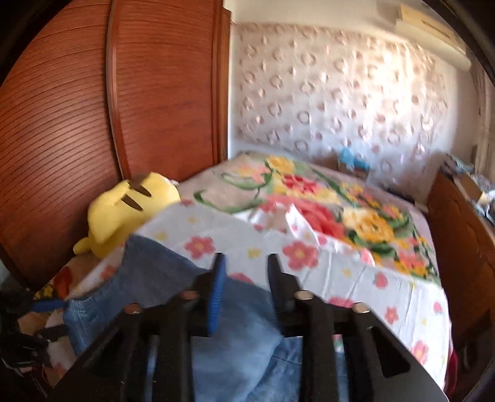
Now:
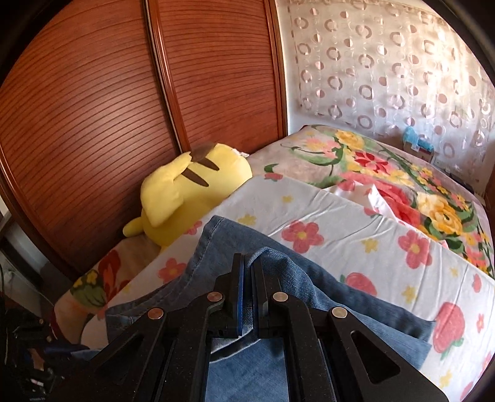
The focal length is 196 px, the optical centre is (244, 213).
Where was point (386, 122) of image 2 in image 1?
[322, 144]
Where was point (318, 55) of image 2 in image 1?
[261, 83]
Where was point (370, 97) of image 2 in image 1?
[307, 123]
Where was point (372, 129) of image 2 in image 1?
[307, 151]
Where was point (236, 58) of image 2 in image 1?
[181, 87]
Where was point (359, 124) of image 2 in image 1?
[296, 147]
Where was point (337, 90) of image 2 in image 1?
[276, 116]
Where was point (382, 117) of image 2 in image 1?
[318, 140]
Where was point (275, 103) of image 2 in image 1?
[213, 129]
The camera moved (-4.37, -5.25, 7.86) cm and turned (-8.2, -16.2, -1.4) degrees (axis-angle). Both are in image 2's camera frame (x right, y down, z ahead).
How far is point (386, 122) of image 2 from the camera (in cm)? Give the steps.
In image 1: (322, 144)
Lens distortion: too large to triangulate
Depth by eye ≈ 127.6 cm
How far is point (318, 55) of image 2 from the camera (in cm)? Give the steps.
In image 1: (261, 83)
Lens distortion: too large to triangulate
Depth by eye ≈ 127.0 cm
